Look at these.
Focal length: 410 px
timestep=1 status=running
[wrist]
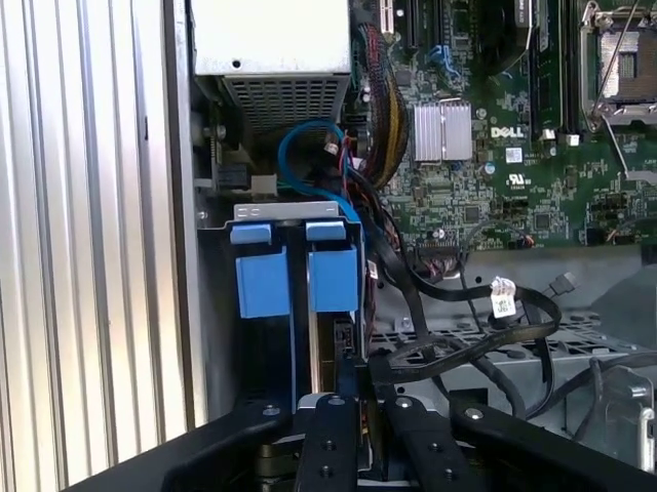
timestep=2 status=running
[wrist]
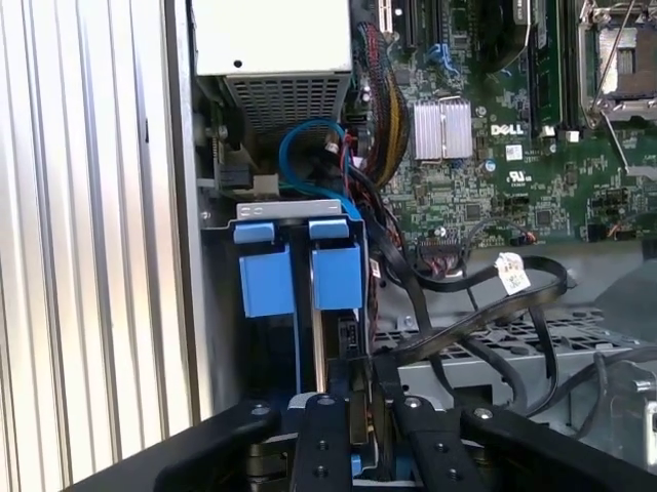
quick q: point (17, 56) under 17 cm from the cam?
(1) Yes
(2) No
2
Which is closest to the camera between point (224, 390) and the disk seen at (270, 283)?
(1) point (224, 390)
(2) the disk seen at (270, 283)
2
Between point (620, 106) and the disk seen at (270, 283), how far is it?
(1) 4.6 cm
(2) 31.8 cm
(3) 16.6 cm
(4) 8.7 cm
2
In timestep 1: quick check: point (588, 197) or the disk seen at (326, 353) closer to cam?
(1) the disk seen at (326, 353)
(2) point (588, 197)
1
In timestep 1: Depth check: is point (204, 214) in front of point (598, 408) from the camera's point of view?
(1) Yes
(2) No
1
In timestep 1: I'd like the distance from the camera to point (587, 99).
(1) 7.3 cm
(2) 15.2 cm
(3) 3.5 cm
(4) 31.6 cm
4
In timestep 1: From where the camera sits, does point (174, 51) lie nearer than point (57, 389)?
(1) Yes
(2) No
1
